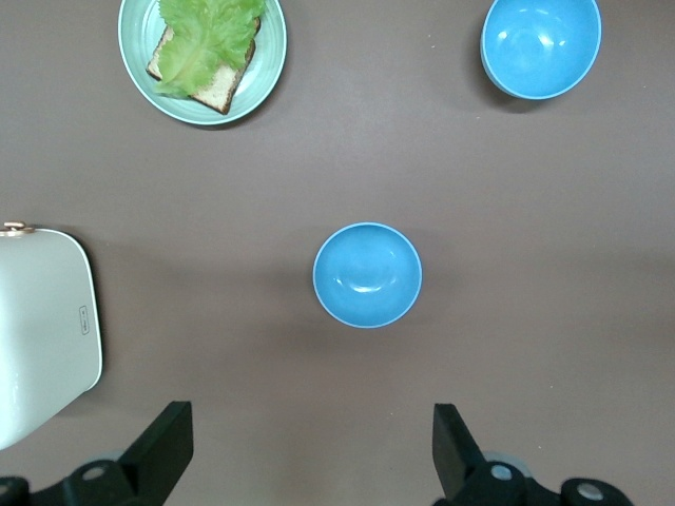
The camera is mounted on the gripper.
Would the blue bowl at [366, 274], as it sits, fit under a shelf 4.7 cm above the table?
Yes
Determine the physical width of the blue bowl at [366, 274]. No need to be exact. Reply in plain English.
Just about 14 cm.
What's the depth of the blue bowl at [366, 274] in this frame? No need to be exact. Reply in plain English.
It's roughly 56 cm from the lens.
